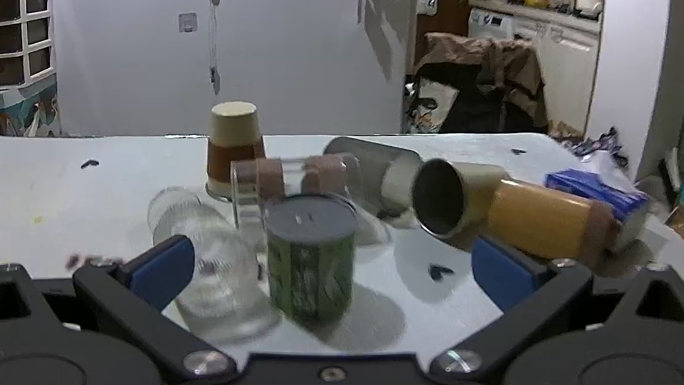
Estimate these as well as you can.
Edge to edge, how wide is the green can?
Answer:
Close to 0.065 meters.
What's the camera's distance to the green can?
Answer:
0.309 meters from the camera.
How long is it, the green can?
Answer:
Around 0.105 meters long.
